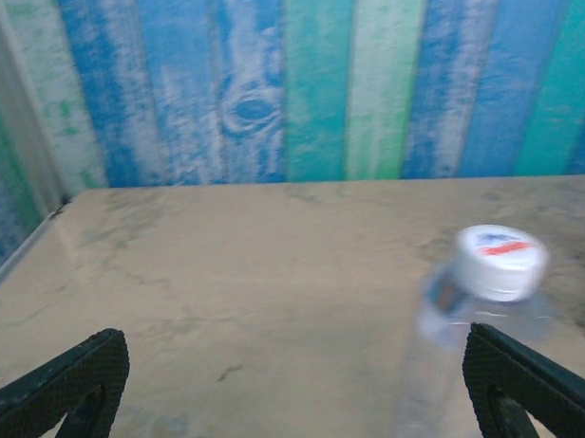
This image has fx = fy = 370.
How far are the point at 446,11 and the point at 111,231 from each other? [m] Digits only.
0.530
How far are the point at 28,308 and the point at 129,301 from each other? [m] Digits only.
0.100
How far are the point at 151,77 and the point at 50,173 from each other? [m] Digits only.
0.223
